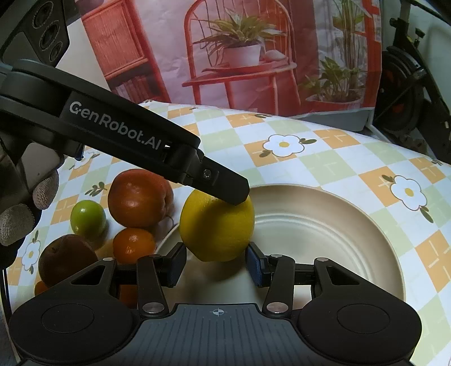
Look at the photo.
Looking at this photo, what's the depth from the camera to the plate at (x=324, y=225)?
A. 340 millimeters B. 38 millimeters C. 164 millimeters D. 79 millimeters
C
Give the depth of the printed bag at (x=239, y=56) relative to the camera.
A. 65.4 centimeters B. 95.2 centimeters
A
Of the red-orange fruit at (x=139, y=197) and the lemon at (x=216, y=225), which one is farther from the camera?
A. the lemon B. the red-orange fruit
B
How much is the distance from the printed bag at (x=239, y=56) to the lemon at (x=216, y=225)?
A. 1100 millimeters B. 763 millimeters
B
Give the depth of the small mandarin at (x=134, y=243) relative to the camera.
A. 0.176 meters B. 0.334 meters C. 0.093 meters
A
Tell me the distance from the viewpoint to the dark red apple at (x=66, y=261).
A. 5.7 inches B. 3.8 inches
A
